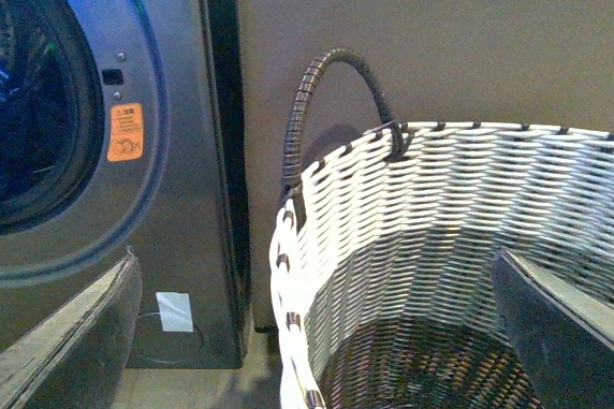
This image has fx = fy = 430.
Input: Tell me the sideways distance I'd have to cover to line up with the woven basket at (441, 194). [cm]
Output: 15.6 centimetres right.
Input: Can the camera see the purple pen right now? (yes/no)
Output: No.
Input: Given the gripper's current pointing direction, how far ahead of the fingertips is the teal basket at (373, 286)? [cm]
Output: No teal basket in view.
